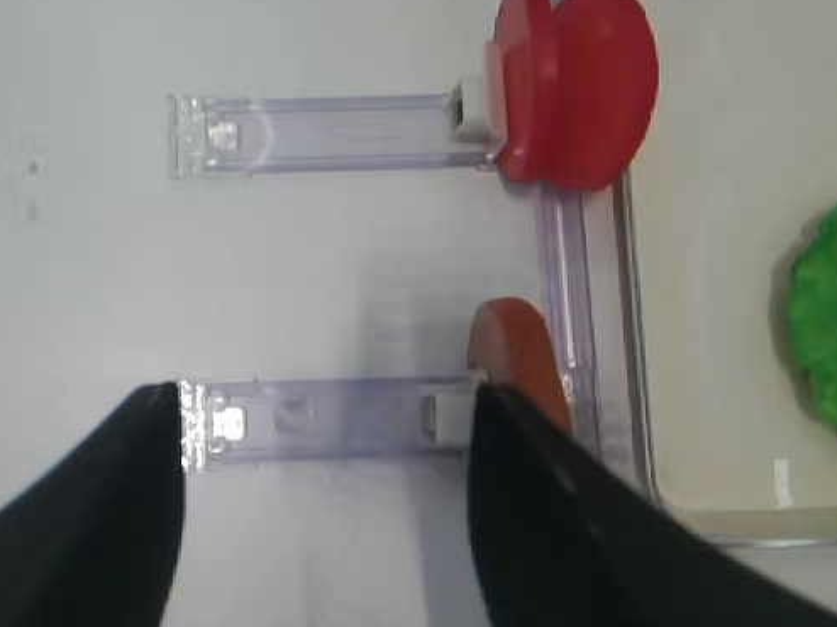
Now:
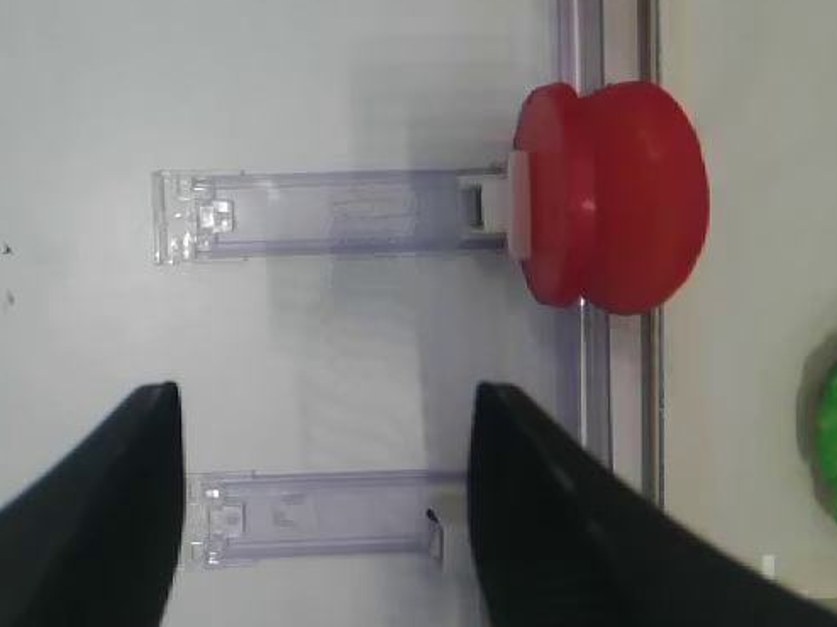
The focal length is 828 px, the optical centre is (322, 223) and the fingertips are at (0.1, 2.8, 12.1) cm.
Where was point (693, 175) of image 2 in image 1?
[643, 47]
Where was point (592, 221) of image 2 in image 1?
[554, 87]
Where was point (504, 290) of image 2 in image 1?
[486, 201]
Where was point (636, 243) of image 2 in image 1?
[595, 106]
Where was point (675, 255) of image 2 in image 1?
[630, 118]
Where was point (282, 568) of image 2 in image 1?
[282, 472]
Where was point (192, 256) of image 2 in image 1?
[202, 171]
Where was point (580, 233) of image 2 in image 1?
[545, 103]
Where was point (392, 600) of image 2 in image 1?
[388, 501]
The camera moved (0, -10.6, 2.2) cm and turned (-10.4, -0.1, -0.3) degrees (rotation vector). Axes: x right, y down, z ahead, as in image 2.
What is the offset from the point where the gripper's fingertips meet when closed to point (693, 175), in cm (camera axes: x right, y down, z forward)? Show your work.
Same point in image 1: (643, 47)
Lens distortion: small
Corrected for the turn = (643, 47) rotated by (10.4, 0.1, 0.3) degrees = (665, -117)
Disparity in y = -117 − 175 = -292 px
Pixels from centre = -117 − 223 = -340 px
Depth = (focal length × move down − pixels from centre × move ahead) ÷ disparity = (828 × (-10.6) − (-340) × 2.2) ÷ (-292) = (-8776.8 − (-748)) ÷ (-292) = -8028.8 ÷ (-292) = 27.5 cm
Right of the camera = (x − centre x) × depth ÷ focal length = (693 − 322) × 27.5 ÷ 828 = 12.3 cm
Down from the camera = (y − centre y) × depth ÷ focal length = (175 − 223) × 27.5 ÷ 828 = -1.6 cm
Offset = (right, down, depth) − fingertips = (12.3, -1.6, 27.5) − (0.1, 2.8, 12.1) = (12.2, -4.4, 15.4) cm
Would the fingertips close on that exact spot? no
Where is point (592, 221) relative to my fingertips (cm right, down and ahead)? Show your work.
Same point in image 1: (554, 87)
Lens distortion: small
Corrected for the turn = (554, 87) rotated by (10.4, 0.1, 0.3) degrees = (568, -73)
Disparity in y = -73 − 221 = -294 px
Pixels from centre = -73 − 223 = -296 px
Depth = (focal length × move down − pixels from centre × move ahead) ÷ disparity = (828 × (-10.6) − (-296) × 2.2) ÷ (-294) = (-8776.8 − (-651.2)) ÷ (-294) = -8125.6 ÷ (-294) = 27.6 cm
Right of the camera = (x − centre x) × depth ÷ focal length = (592 − 322) × 27.6 ÷ 828 = 9.0 cm
Down from the camera = (y − centre y) × depth ÷ focal length = (221 − 223) × 27.6 ÷ 828 = -0.1 cm
Offset = (right, down, depth) − fingertips = (9.0, -0.1, 27.6) − (0.1, 2.8, 12.1) = (8.9, -2.9, 15.5) cm
Would the fingertips close on that exact spot? no
